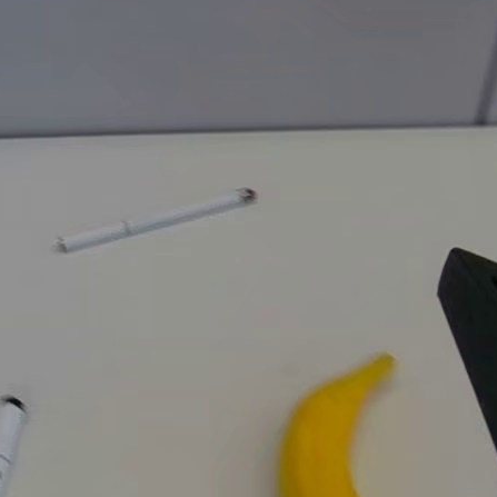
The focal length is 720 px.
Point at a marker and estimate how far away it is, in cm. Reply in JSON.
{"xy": [130, 227], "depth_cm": 50.4}
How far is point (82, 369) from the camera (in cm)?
43.8
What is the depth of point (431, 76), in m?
0.499
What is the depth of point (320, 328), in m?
0.432
